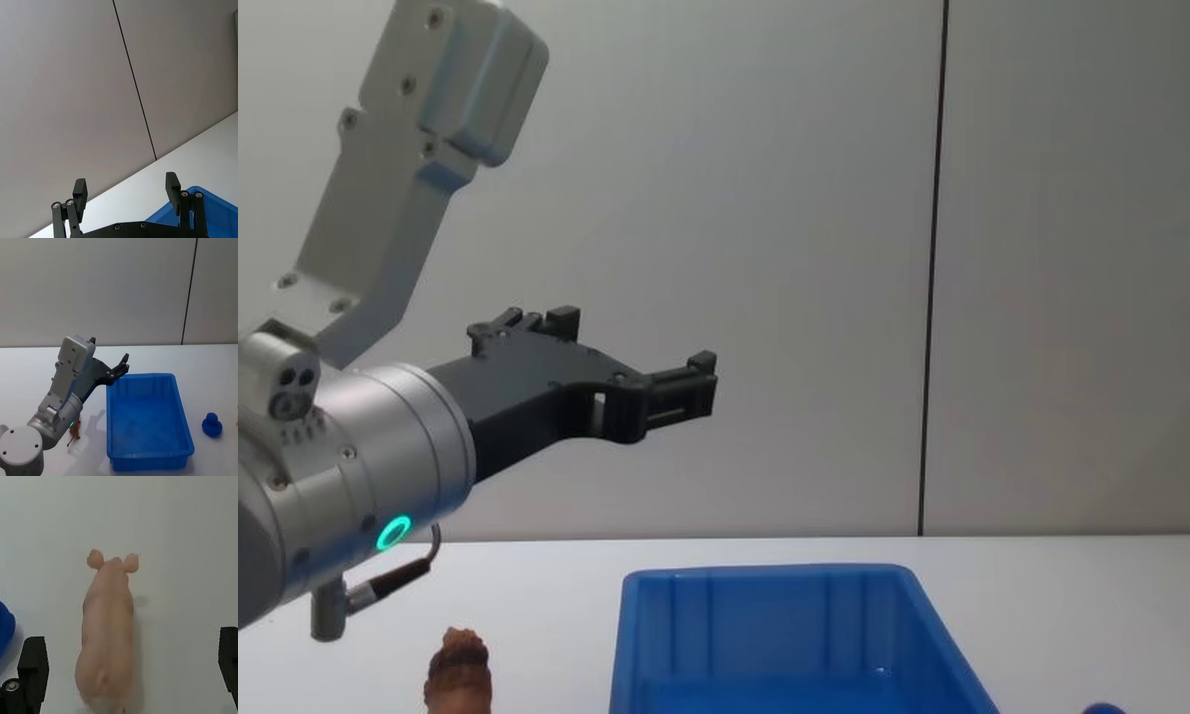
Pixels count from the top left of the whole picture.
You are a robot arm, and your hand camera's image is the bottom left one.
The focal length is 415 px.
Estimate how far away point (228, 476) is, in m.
0.38
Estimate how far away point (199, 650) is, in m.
0.26
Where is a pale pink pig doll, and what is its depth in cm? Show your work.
Location: (109, 635)
Edges: (82, 632), (135, 638)
Span in the image = √((135 − 82)² + (638 − 632)²) = 53 px
Physical span ≈ 3.0 cm
Distance from the camera = focal length × physical span ÷ span in the image = 415 × 3.0 ÷ 53 = 23.5 cm
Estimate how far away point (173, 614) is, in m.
0.28
